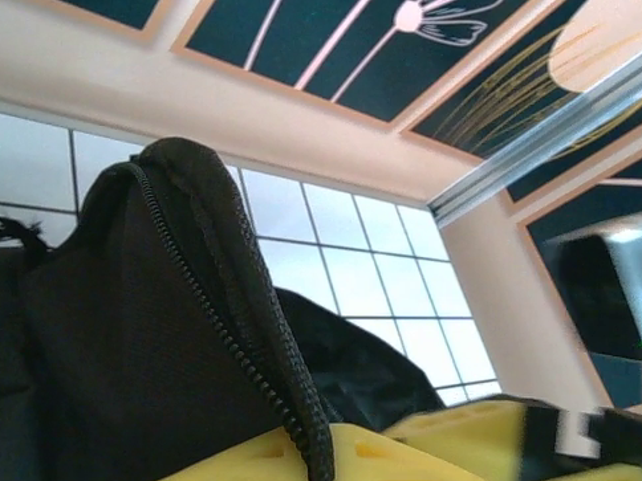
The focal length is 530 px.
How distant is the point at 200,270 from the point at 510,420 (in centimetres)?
13.5

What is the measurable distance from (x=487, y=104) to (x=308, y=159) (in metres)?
0.263

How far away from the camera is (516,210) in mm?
881

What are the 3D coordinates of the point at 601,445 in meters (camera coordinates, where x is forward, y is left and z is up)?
(0.170, -0.092, -0.067)

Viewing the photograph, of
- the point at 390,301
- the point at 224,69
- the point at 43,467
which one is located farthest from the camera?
the point at 390,301

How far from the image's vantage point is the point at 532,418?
186mm

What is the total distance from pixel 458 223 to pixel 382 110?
347 millimetres

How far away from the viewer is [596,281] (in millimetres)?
166

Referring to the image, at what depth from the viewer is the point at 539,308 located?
2.732 feet

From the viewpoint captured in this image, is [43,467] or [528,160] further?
[528,160]

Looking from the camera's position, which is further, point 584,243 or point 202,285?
point 584,243

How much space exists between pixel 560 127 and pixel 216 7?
22.75 inches

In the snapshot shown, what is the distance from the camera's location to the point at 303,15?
20.43 inches

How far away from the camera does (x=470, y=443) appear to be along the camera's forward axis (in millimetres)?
183

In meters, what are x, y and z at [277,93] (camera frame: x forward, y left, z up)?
(0.604, 0.049, 0.168)

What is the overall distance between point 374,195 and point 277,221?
22.8cm

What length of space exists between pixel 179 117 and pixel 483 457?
1.667ft

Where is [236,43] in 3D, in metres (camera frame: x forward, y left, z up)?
(0.525, 0.084, 0.196)

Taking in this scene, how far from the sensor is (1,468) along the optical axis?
0.973 ft

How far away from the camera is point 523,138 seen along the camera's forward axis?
0.849m

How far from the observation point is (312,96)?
62.6cm

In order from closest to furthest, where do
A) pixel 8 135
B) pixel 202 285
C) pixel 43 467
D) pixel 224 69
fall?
pixel 202 285 < pixel 43 467 < pixel 8 135 < pixel 224 69
